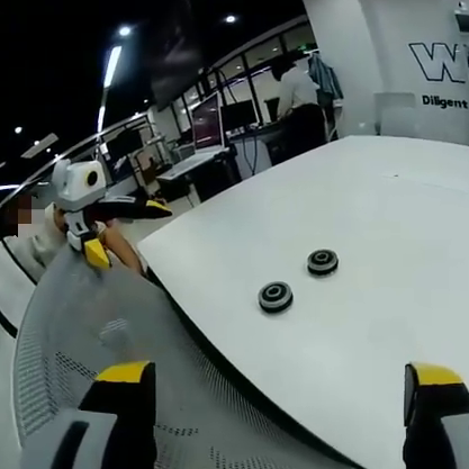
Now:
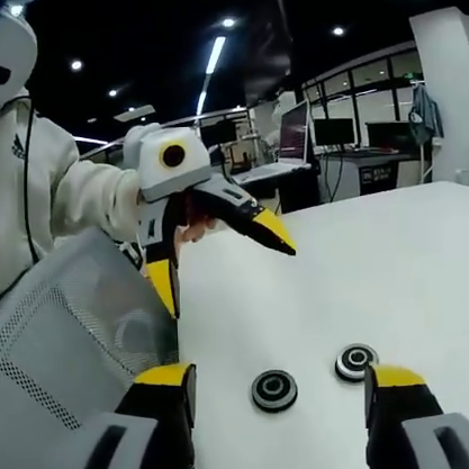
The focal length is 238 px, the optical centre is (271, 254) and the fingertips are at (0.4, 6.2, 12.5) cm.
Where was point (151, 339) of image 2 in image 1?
[155, 311]
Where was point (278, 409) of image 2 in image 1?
[283, 306]
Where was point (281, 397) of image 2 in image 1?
[281, 298]
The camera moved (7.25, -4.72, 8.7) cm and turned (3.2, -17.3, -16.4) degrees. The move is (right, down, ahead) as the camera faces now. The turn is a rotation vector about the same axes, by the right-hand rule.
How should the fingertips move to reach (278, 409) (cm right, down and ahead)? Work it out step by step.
In image 1: (283, 306)
Lens distortion: too large to triangulate
Depth by eye ≈ 18.2 cm
Right of the camera ≈ 0.6 cm
Down from the camera ≈ 14.0 cm
Offset = (right, down, depth) − fingertips = (0.6, 14.0, 18.2) − (0.4, 6.2, 12.5) = (0.2, 7.8, 5.7) cm
Between the fingers? no
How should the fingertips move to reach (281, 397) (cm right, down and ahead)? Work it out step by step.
In image 1: (281, 298)
Lens distortion: too large to triangulate
Depth by eye ≈ 18.4 cm
Right of the camera ≈ 0.9 cm
Down from the camera ≈ 12.7 cm
Offset = (right, down, depth) − fingertips = (0.9, 12.7, 18.4) − (0.4, 6.2, 12.5) = (0.5, 6.5, 5.9) cm
Between the fingers? no
